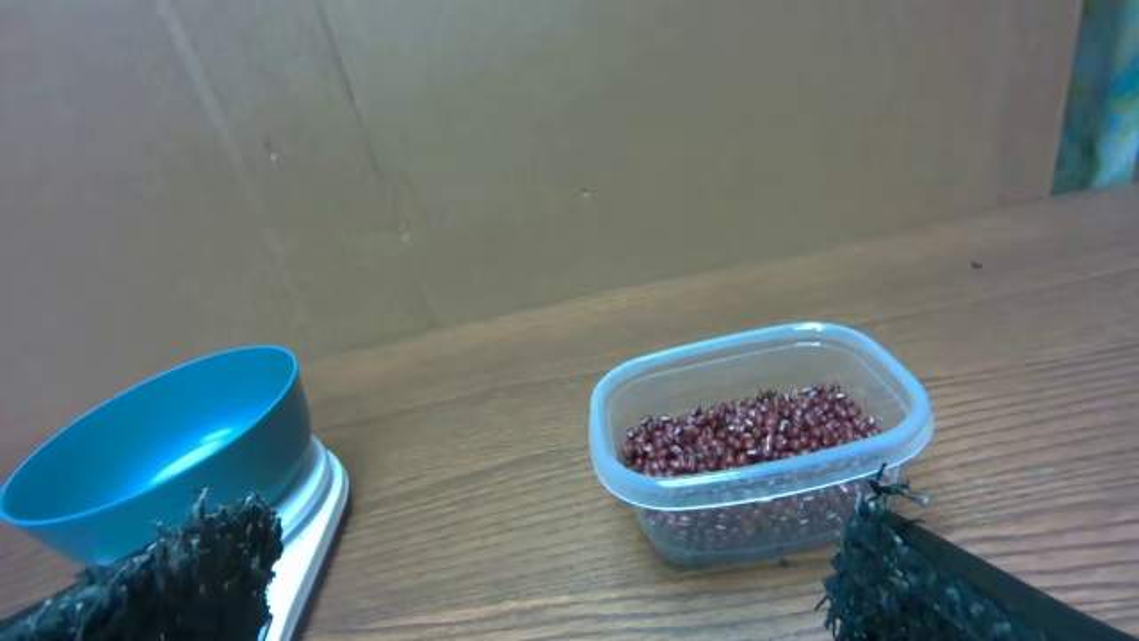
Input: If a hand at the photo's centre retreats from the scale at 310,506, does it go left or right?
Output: right
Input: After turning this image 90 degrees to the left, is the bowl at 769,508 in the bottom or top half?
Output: top
